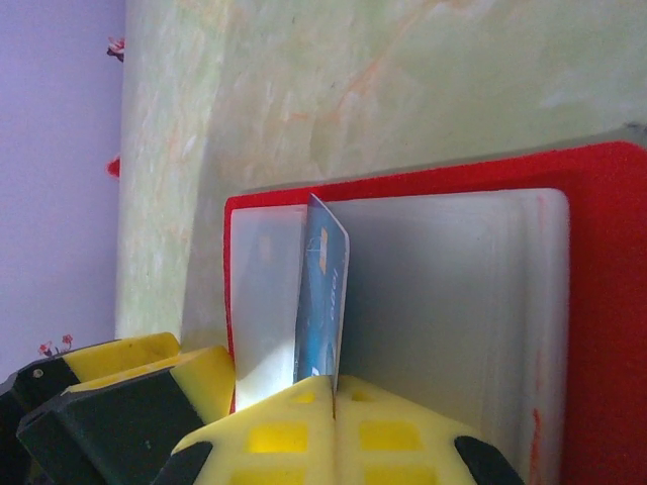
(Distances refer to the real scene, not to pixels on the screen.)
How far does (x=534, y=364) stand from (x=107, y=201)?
62.0cm

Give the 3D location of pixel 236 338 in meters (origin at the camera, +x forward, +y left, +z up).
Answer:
(0.178, 0.041, -0.043)

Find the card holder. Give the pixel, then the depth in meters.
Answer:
(602,302), 0.062 meters

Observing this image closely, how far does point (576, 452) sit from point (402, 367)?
0.037m

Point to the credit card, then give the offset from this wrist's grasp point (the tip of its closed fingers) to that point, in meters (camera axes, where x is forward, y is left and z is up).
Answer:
(321, 302), offset (0.017, 0.003, 0.020)

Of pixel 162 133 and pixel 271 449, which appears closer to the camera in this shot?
pixel 271 449

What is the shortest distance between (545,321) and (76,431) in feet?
0.459

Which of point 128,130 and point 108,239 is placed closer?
point 128,130

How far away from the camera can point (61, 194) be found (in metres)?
0.538

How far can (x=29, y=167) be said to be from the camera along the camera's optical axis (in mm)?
519

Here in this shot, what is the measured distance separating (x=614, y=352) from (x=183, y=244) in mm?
244

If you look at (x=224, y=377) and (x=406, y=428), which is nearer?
(x=406, y=428)

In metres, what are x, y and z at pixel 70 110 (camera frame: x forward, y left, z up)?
(0.543, 0.357, 0.185)

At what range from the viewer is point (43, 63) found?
525mm

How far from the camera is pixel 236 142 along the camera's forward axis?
0.194 meters

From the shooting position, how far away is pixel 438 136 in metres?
0.094

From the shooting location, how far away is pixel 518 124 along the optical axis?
0.256 feet

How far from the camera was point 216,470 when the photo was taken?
57 millimetres

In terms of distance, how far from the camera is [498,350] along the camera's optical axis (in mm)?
74
